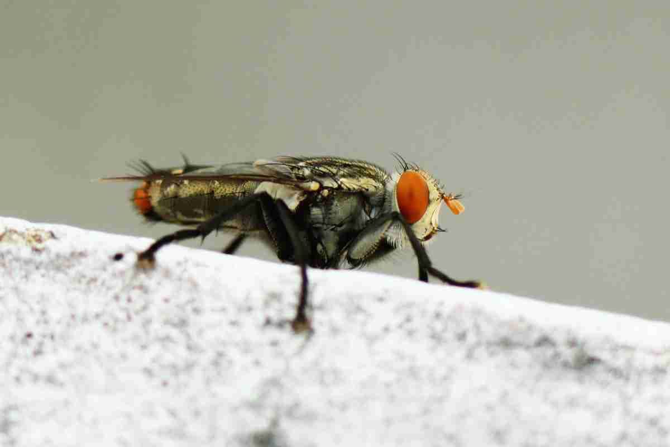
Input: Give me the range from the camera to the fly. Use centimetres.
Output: Approx. 3.9 cm
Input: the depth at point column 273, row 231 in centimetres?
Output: Approx. 3.8 cm
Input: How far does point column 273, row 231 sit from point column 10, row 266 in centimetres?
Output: Approx. 0.9 cm
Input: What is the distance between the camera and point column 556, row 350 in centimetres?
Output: Approx. 2.9 cm
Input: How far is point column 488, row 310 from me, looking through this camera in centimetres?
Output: Approx. 2.9 cm
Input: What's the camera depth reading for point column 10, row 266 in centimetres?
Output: Approx. 3.1 cm
